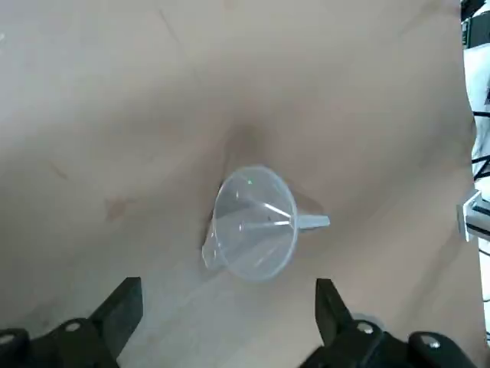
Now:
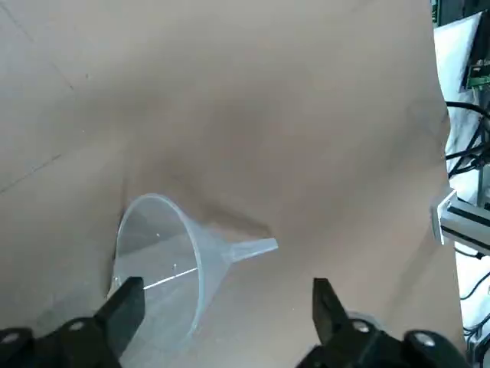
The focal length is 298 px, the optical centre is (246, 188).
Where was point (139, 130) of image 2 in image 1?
[240, 120]
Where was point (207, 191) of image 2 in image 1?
[281, 171]
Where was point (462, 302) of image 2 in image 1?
[485, 304]
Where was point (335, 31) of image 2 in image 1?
[384, 51]
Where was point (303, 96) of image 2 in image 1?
[357, 101]
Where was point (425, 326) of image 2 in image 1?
[448, 322]
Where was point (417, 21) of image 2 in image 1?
[450, 43]
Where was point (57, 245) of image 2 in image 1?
[175, 202]
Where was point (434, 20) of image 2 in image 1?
[464, 43]
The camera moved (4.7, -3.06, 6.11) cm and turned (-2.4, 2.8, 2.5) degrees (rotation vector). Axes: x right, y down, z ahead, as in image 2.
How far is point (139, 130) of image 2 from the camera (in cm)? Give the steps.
In image 1: (240, 120)
Lens distortion: small
Corrected for the turn = (240, 120) rotated by (2.4, -2.8, -2.5) degrees = (222, 107)
Parallax in x = 222 - 139 = 83 px
Pixels from centre = 222 - 246 = -24 px
Depth = (focal length × move right - pixels from centre × move ahead) / parallax = (298 × 4.7 - (-24) × 6.11) / 83 = (1400.6 - (-146.64)) / 83 = 1547.24 / 83 = 18.6 cm
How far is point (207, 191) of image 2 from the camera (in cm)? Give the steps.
In image 1: (281, 171)
Lens distortion: small
Corrected for the turn = (281, 171) rotated by (2.4, -2.8, -2.5) degrees = (265, 157)
Parallax in x = 265 - 207 = 58 px
Pixels from centre = 265 - 246 = 19 px
Depth = (focal length × move right - pixels from centre × move ahead) / parallax = (298 × 4.7 - 19 × 6.11) / 58 = (1400.6 - 116.09) / 58 = 1284.51 / 58 = 22.1 cm
